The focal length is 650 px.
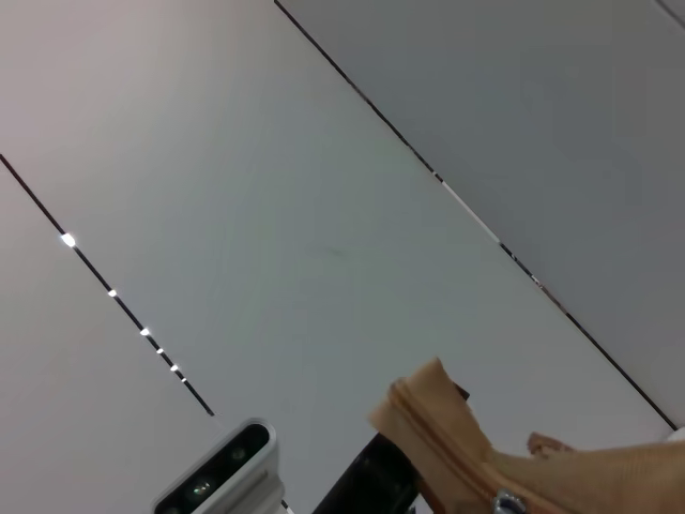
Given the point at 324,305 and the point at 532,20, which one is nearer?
the point at 532,20

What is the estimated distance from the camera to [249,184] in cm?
82.9

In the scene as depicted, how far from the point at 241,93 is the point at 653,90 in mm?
505

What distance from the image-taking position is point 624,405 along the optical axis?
82.2cm

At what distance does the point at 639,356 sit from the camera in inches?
31.73

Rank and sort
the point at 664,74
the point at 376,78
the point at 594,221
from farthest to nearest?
the point at 376,78, the point at 594,221, the point at 664,74

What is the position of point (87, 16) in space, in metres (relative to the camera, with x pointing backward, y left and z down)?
(-0.853, 0.342, -0.315)

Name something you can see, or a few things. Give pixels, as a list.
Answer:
- silver slider [503, 501]

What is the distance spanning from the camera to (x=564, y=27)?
57.8 centimetres

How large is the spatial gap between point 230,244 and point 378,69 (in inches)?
11.31

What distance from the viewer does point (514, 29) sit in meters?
0.619

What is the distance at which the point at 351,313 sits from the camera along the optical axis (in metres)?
0.804

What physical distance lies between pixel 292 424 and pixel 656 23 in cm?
54.8

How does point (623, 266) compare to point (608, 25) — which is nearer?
point (608, 25)

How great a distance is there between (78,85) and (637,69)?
65.2 cm

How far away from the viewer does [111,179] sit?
0.808 metres

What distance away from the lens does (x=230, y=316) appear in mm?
785

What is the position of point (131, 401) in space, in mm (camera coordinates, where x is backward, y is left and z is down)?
(-746, 250, 163)
